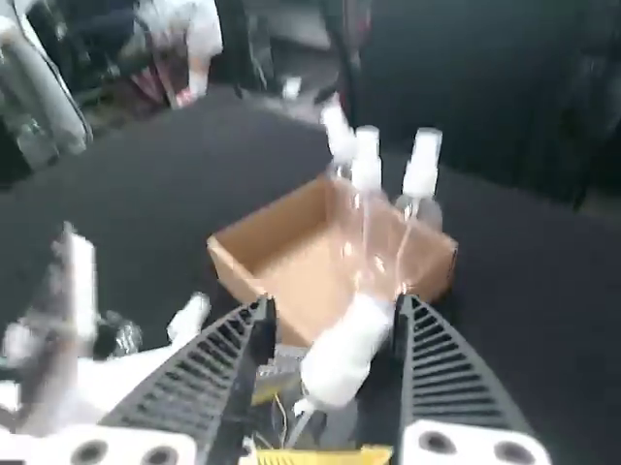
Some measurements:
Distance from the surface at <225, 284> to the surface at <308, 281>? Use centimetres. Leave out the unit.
7.1

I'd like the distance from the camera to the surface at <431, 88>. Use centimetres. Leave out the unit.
61.1

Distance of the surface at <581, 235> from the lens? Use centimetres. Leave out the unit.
39.1

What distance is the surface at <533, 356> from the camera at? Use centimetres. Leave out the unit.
31.6

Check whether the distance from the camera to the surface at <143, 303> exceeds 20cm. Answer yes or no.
yes

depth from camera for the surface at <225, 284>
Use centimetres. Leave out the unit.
37.9

